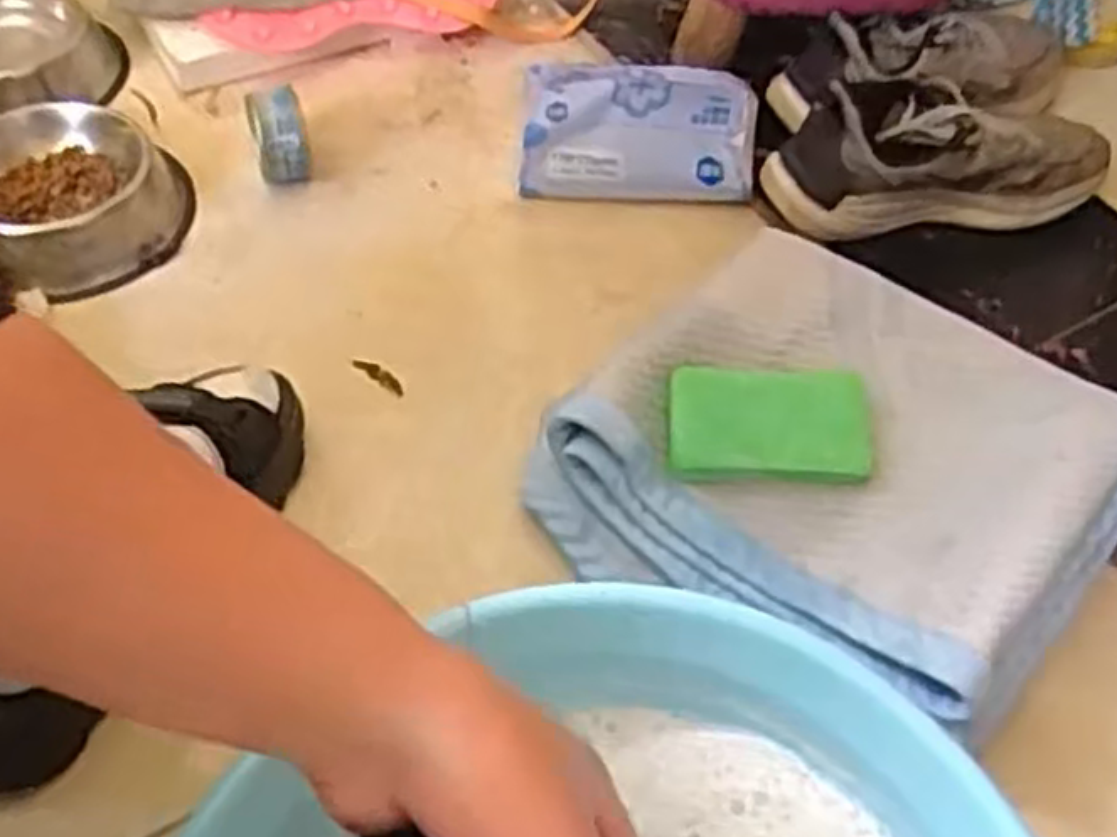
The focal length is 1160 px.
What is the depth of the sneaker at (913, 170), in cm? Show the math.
Opposite edges: (759, 168), (1111, 151)
Real span parallel to the image plane ≈ 26.3 cm
Span in pixels = sqrt((1111 - 759)^2 + (168 - 151)^2) = 352 px
Distance from the camera = focal length * real span / span in pixels = 1160 * 26.3 / 352 = 86.7 cm
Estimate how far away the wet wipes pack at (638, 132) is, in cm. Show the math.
Opposite edges: (522, 128), (754, 140)
Real span parallel to the image plane ≈ 17.5 cm
Span in pixels = sqrt((754 - 522)^2 + (140 - 128)^2) = 232 px
Distance from the camera = focal length * real span / span in pixels = 1160 * 17.5 / 232 = 87.5 cm
